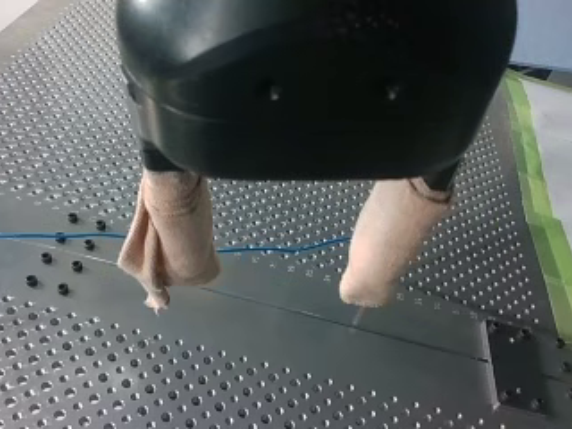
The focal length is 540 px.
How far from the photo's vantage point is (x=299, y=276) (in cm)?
57.5

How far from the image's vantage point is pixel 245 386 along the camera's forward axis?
1.527ft

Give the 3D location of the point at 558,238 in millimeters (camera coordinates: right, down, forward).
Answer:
(348, 31, 720)

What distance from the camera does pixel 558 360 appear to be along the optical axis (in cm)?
56.8

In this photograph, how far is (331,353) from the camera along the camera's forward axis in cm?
51.2

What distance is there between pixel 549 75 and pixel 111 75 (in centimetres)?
83.1

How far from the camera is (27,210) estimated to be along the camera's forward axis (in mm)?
558

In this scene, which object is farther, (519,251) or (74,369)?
(519,251)

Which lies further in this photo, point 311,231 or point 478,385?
point 311,231

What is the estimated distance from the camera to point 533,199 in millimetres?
775

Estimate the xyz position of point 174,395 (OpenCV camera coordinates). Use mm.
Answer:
(-94, 153, 450)

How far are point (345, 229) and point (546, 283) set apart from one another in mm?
240

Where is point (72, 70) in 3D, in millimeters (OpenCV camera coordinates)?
(-303, -204, 764)

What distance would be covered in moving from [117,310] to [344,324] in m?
0.220

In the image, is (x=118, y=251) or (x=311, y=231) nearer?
(x=118, y=251)

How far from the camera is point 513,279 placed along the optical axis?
0.643m

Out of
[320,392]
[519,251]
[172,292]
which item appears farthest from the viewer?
[519,251]

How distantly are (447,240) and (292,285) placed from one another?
0.724 ft

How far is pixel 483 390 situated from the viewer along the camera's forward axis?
0.520 meters

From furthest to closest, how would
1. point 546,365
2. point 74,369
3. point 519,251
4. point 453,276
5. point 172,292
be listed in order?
point 519,251 > point 453,276 > point 546,365 > point 172,292 > point 74,369

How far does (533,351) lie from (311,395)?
247mm

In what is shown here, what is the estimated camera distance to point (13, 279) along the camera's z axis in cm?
49.1

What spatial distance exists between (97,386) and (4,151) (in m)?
0.329
